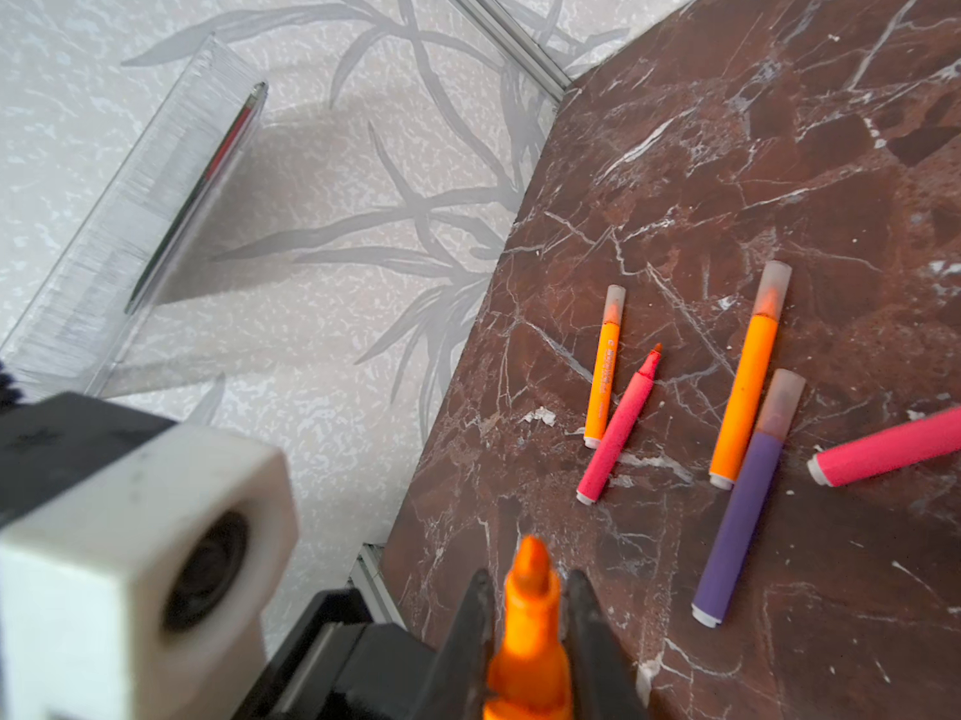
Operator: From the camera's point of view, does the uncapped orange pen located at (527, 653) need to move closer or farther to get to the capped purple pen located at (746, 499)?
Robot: farther
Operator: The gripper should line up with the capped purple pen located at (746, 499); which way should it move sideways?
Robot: right
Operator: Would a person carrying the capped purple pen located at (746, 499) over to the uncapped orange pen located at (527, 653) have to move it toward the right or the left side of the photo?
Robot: left
